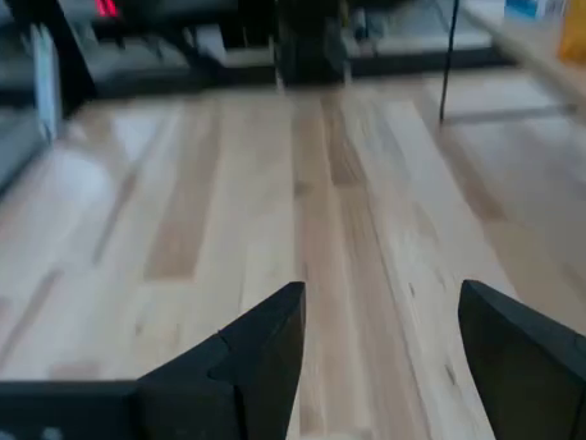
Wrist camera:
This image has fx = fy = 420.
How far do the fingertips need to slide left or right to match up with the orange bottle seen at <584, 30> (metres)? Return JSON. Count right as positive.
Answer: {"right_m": 0.157}
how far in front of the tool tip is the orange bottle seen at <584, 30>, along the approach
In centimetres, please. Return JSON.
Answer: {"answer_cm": 22.6}
